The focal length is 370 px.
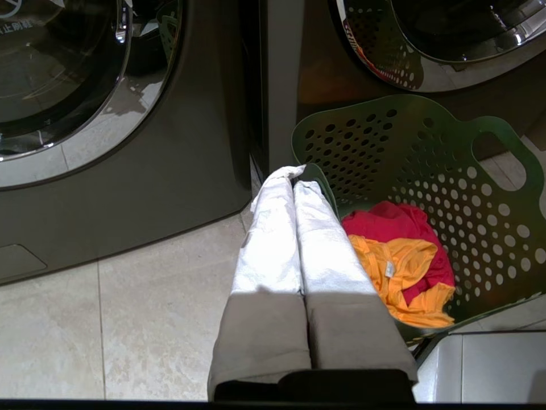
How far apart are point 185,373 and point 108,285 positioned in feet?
0.847

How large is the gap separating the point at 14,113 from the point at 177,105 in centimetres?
21.9

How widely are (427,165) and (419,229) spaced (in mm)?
125

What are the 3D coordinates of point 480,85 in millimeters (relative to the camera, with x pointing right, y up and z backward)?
(389, 226, -714)

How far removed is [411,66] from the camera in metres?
0.607

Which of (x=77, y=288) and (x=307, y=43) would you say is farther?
(x=77, y=288)

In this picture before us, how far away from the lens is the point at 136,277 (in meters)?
0.797

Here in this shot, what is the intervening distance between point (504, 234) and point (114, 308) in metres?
0.730

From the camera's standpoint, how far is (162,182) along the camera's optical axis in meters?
0.686

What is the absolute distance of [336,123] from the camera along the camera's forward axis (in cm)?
66.7

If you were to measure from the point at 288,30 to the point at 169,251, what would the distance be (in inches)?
21.03

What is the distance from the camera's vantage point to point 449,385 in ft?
2.264

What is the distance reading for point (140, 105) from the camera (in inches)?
20.89

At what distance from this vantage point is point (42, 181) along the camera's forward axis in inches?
22.64

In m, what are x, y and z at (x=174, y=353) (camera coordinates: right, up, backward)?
(-0.194, -0.290, -0.711)

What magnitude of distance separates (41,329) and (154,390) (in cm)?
27.5

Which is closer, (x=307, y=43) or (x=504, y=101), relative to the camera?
(x=307, y=43)

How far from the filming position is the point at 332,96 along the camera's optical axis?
62.8 centimetres

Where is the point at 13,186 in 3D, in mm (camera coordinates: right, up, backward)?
(-408, 29, -560)

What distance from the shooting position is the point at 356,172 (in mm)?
790

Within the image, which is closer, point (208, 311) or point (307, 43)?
point (307, 43)
